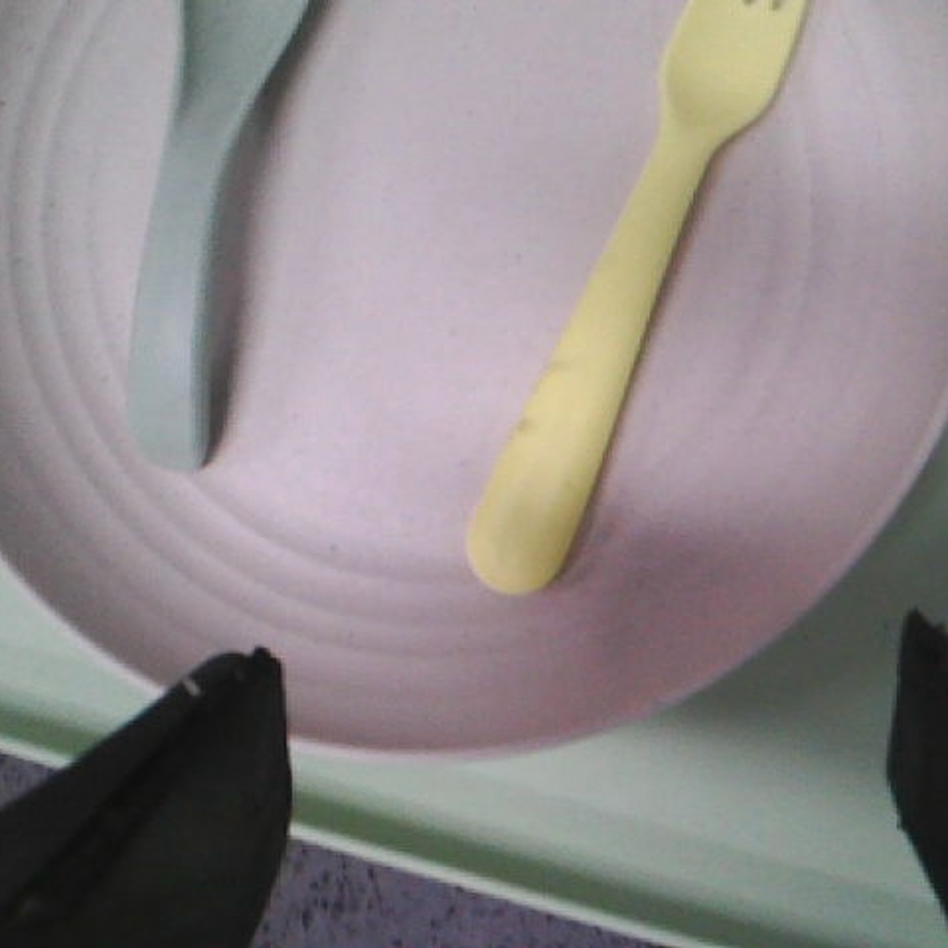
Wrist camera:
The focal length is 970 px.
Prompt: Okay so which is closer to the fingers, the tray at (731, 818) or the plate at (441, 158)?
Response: The tray

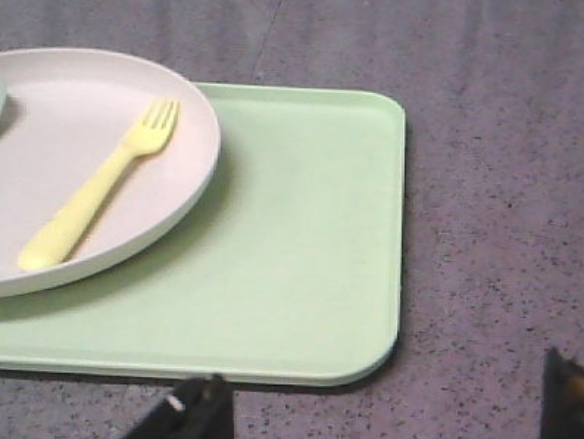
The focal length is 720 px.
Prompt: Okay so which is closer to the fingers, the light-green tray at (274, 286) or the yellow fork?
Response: The light-green tray

